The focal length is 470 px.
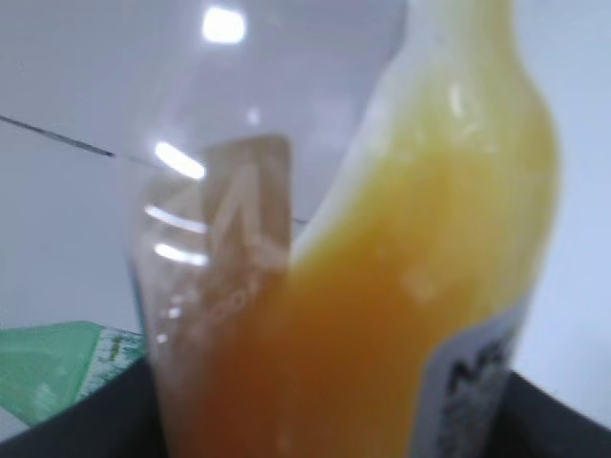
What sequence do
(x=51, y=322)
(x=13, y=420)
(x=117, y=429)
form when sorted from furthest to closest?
(x=51, y=322)
(x=13, y=420)
(x=117, y=429)

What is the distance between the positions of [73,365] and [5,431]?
1.75 inches

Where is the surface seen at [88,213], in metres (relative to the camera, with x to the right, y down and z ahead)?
(-0.152, -0.001, 0.327)

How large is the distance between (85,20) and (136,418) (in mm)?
325

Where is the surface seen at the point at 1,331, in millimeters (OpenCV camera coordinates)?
(-171, 65, 264)

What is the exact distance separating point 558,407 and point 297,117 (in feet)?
0.843

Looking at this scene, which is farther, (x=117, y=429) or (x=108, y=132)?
(x=108, y=132)

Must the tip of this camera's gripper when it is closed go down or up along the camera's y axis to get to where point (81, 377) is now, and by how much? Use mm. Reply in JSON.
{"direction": "down", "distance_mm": 55}

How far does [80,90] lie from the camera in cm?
33.0

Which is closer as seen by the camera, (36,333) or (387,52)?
(36,333)

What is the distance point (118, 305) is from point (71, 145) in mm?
122

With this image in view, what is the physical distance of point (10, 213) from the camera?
0.335m

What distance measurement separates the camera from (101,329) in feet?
0.901

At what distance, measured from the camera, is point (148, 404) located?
7.5 centimetres

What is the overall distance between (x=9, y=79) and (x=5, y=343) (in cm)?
17.8

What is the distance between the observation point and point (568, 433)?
0.066m

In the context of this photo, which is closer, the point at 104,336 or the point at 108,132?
the point at 104,336

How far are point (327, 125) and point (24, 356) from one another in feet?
0.731

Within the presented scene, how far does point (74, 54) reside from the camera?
0.325 m

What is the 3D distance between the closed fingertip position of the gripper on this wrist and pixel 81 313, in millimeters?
234

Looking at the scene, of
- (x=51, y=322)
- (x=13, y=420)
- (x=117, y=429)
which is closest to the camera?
(x=117, y=429)

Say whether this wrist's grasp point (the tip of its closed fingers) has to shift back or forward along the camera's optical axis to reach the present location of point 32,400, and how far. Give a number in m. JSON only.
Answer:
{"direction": "forward", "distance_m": 0.128}

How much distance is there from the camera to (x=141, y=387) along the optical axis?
80mm

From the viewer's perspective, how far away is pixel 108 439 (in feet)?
0.212

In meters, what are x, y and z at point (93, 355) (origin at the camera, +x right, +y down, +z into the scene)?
(-0.118, 0.077, 0.258)

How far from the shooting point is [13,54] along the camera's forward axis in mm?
318

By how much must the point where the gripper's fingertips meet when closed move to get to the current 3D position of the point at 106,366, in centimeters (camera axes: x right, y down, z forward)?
(-11.1, 5.0, 13.5)
